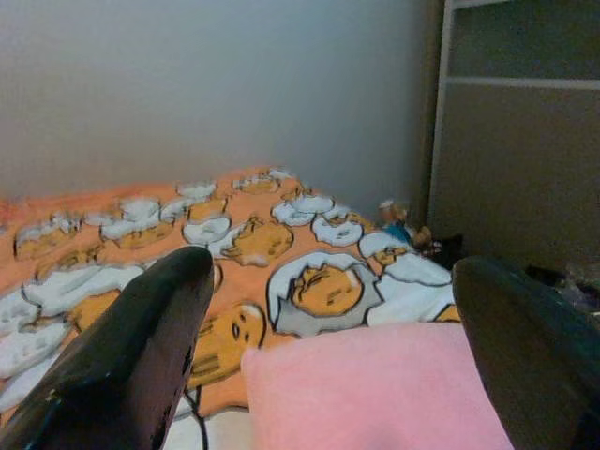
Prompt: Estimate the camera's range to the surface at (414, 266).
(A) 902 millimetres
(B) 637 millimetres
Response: B

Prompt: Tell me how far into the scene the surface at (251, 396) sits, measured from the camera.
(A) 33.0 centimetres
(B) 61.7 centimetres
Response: A

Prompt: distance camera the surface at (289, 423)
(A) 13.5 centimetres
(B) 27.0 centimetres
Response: B

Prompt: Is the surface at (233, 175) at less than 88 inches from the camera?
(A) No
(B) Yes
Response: B

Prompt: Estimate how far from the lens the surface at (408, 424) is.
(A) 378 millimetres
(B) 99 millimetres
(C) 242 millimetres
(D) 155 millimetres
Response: C

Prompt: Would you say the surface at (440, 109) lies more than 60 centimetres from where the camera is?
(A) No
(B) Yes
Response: B

